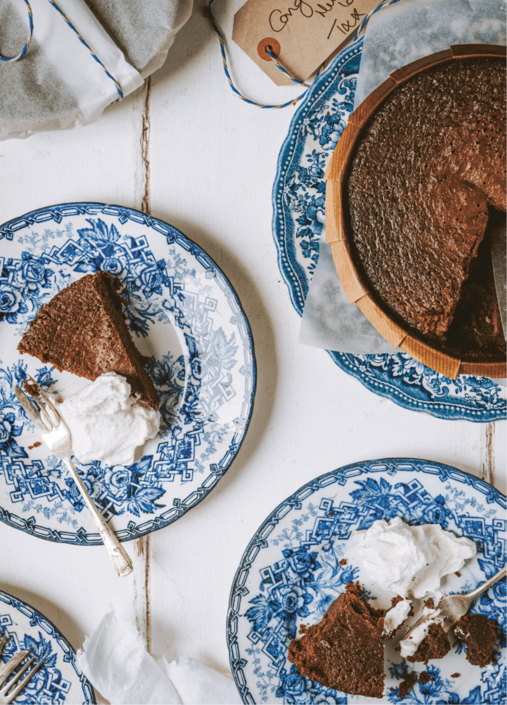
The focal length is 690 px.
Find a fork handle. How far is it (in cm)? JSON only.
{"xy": [103, 527], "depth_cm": 43.2}
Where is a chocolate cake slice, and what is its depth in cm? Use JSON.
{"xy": [88, 335], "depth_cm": 43.2}
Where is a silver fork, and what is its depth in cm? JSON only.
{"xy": [64, 452], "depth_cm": 43.3}
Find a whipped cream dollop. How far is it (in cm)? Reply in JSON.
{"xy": [412, 556], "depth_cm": 41.0}
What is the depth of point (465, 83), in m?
0.347
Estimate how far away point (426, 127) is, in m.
0.351
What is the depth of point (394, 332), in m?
0.350
